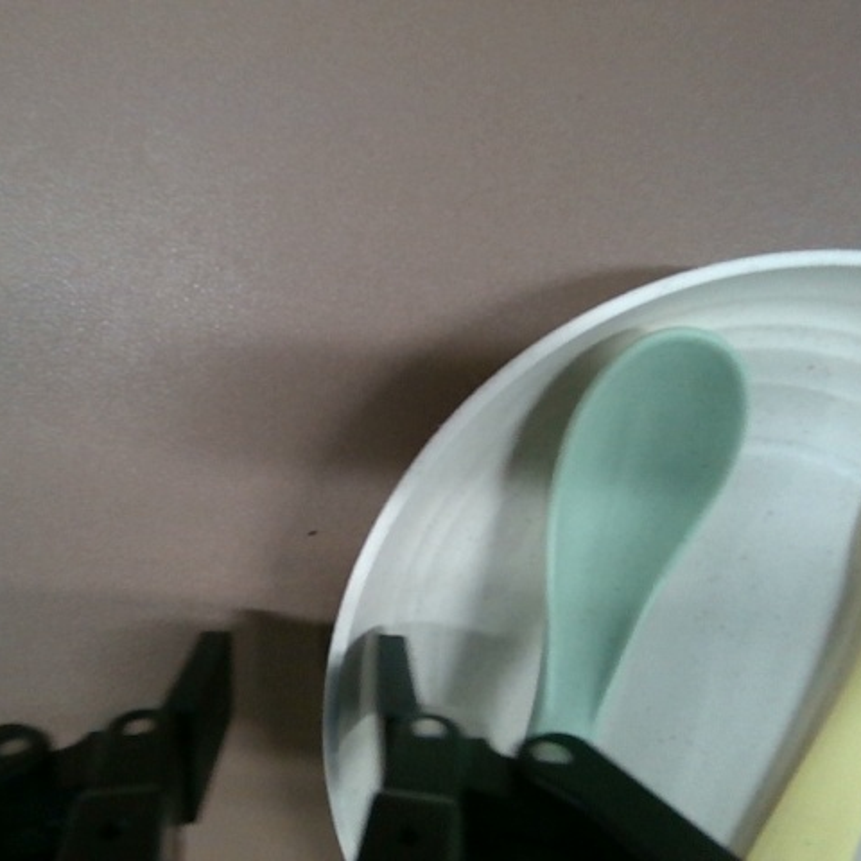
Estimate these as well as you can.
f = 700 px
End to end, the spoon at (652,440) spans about 7.9 cm.
